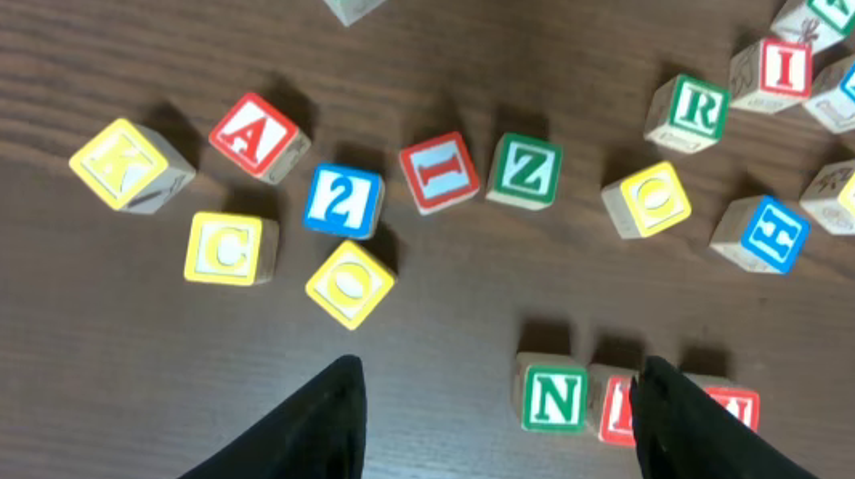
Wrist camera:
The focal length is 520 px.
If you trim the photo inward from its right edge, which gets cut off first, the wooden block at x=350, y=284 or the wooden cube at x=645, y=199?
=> the wooden cube
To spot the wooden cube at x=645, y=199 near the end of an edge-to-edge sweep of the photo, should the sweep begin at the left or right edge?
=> left
